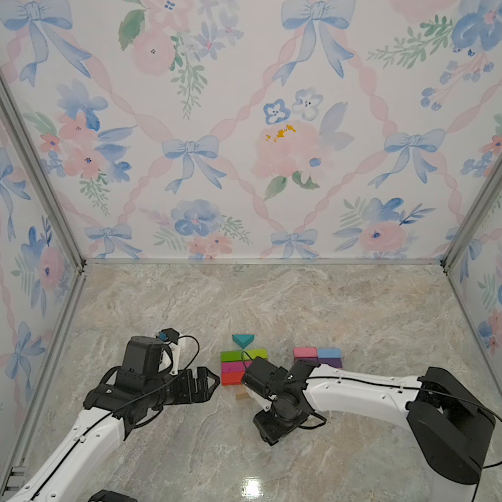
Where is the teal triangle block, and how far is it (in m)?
(242, 340), 1.023 m
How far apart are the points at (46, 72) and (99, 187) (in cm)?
29.3
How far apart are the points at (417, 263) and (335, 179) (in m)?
0.422
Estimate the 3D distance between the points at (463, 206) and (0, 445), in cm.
134.4
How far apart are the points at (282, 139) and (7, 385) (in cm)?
89.2
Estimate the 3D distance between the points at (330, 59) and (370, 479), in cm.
90.4
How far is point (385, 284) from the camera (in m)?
1.181
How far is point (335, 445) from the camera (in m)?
0.876
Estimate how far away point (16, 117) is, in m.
0.888
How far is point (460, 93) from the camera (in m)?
0.874
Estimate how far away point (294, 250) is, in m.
1.246
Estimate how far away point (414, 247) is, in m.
1.233
